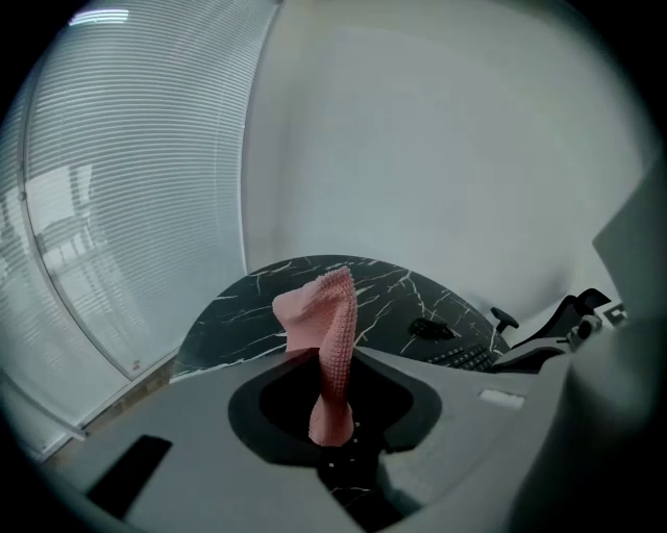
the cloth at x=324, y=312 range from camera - 9.3cm
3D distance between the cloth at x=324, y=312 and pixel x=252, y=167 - 108.1cm
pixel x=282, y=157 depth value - 92.9cm
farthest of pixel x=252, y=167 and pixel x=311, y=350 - Pixel x=252, y=167
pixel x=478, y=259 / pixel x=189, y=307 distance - 167.3cm
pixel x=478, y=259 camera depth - 65.2cm
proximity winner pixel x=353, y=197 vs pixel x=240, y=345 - Pixel x=240, y=345
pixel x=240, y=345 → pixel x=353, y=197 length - 86.3cm
